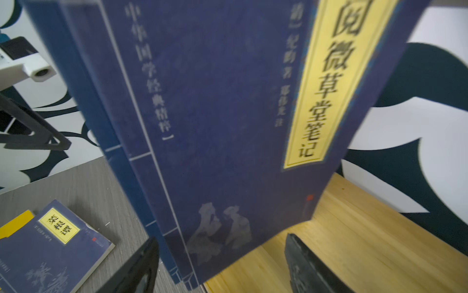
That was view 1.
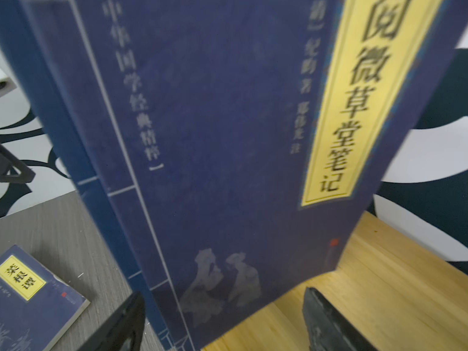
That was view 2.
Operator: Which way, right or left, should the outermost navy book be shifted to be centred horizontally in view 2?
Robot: right
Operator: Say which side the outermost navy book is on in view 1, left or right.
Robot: left
